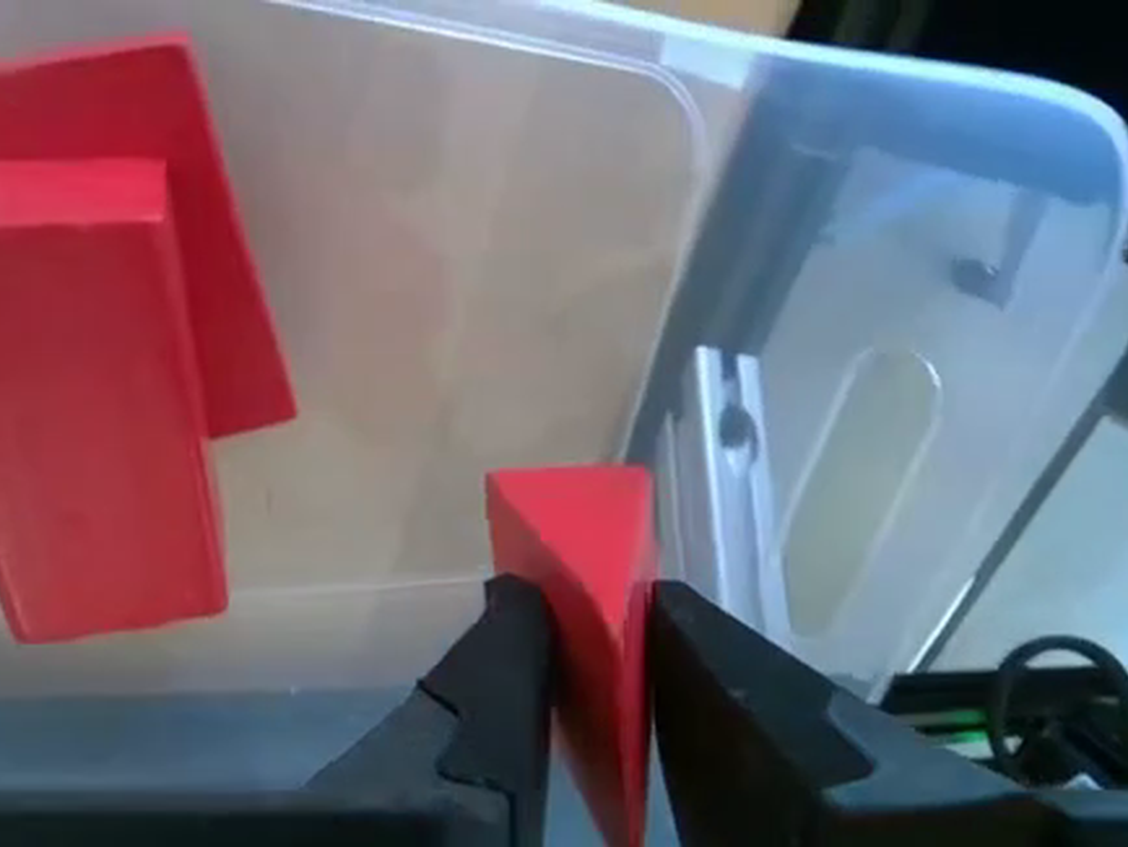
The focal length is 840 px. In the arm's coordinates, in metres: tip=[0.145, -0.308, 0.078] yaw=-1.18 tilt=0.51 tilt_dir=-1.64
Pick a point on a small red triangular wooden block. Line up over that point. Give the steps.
Small red triangular wooden block: pixel (586, 585)
Spot straight below the gripper: (377, 379)
Error right in the image ≈ -0.007 m (measured in the arm's xy plane; from this camera angle, the point appears right of the landing spot)
Error up in the image ≈ 0.018 m (measured in the arm's xy plane; from this camera angle, the point appears below the landing spot)
Image right, in the arm's axes = (cos(yaw), sin(yaw)) = (cos(-1.18), sin(-1.18)) = (0.381, -0.925)
Image up, in the arm's axes = (-sin(yaw), cos(yaw)) = (0.925, 0.381)
Move = error right × image right + error up × image up = -0.007 × (0.381, -0.925) + 0.018 × (0.925, 0.381) = (0.014, 0.013) m
New position = tip + move = (0.145, -0.308) + (0.014, 0.013) = (0.159, -0.295) m
Distance to move = √(0.014² + 0.013²) = 0.019 m
Already lined up (within 0.02 m)? 0.019 < 0.02, so yes
